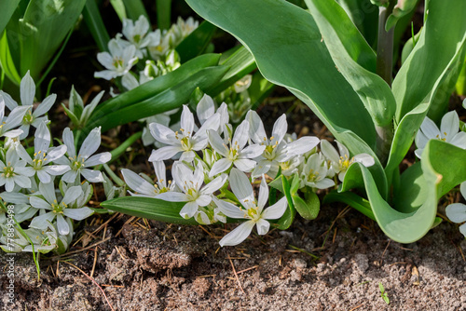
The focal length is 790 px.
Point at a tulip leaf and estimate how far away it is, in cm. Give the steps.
Position in the image: (149, 209)
Opposite edges: (102, 202), (197, 222)
Size in the image = sqrt((197 - 102)^2 + (222 - 202)^2) = 97 px
Real size ≈ 5.3 cm
Depth = focal length * real size / size in the image = 790 * 5.3 / 97 = 43.2 cm
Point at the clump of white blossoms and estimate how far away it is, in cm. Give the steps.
Position in the image: (231, 166)
Opposite edges: (121, 171), (373, 162)
Size in the image = sqrt((373 - 121)^2 + (171 - 162)^2) = 252 px
Real size ≈ 13.9 cm
Depth = focal length * real size / size in the image = 790 * 13.9 / 252 = 43.6 cm
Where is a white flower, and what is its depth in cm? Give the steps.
Position in the image: (249, 209)
Opposite edges: (240, 242), (263, 175)
Size in the image = sqrt((263 - 240)^2 + (242 - 175)^2) = 71 px
Real size ≈ 3.8 cm
Depth = focal length * real size / size in the image = 790 * 3.8 / 71 = 42.3 cm
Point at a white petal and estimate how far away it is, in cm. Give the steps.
Position in the image: (238, 235)
Opposite edges: (220, 245), (253, 223)
Size in the image = sqrt((253 - 220)^2 + (245 - 223)^2) = 40 px
Real size ≈ 2.1 cm
Depth = focal length * real size / size in the image = 790 * 2.1 / 40 = 41.5 cm
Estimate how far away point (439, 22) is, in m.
0.407
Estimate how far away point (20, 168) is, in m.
0.437
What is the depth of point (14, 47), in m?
0.494
